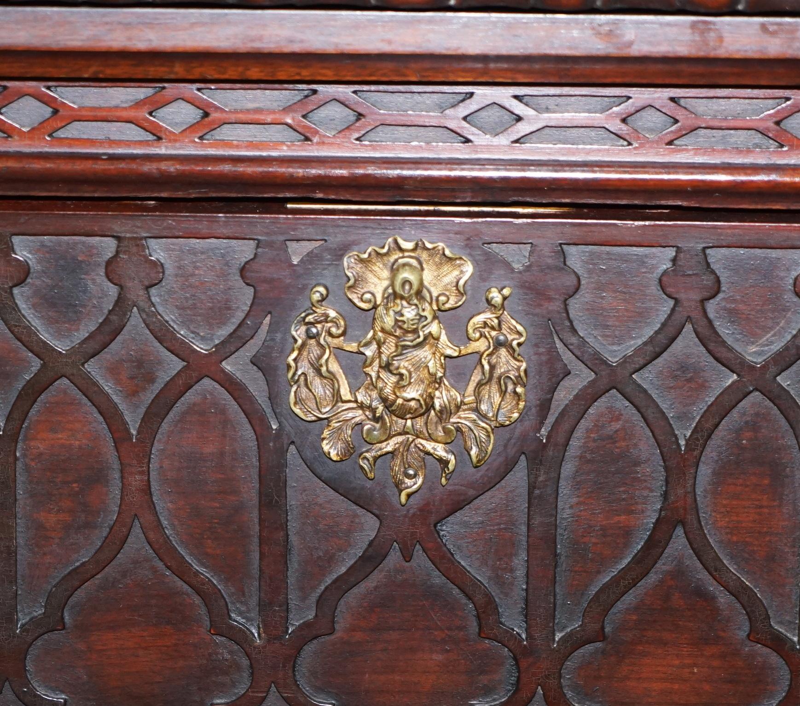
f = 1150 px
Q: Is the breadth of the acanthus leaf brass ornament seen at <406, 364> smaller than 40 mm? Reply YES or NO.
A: NO.
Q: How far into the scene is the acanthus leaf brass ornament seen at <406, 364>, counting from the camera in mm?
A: 442
